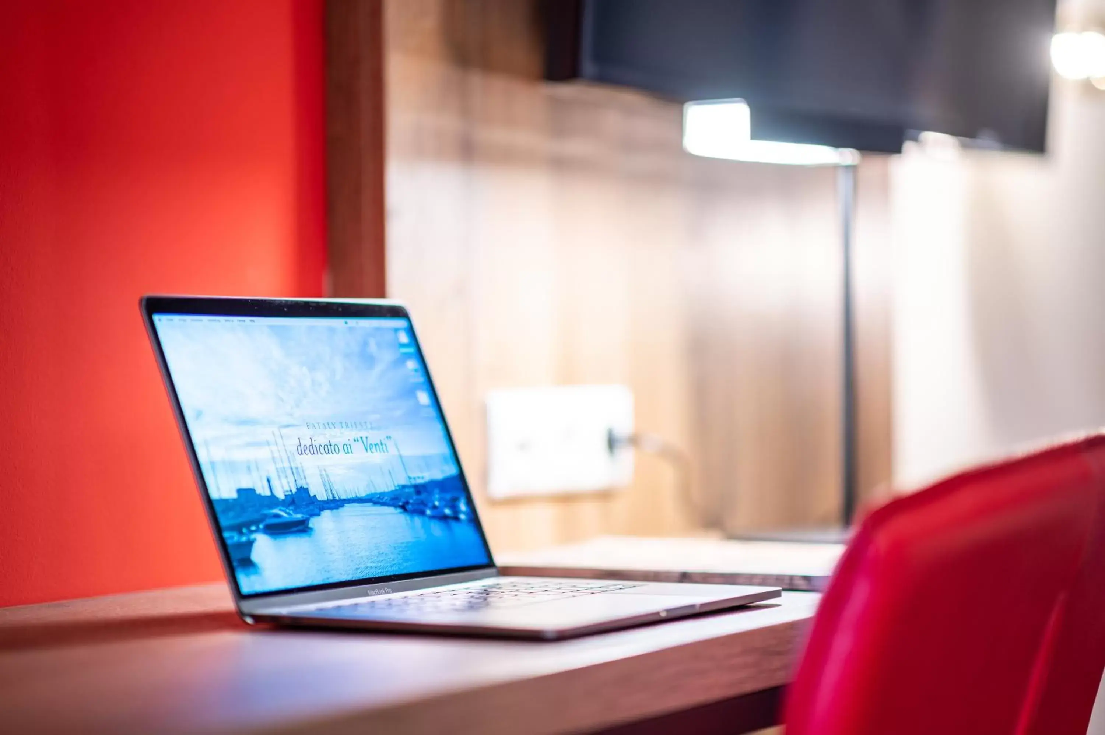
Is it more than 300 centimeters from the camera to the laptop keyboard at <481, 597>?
no
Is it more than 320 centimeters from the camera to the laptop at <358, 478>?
no
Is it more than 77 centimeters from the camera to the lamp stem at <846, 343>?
yes
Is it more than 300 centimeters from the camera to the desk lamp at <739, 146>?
no
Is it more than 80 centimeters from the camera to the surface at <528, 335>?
yes
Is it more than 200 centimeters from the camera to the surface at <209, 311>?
no
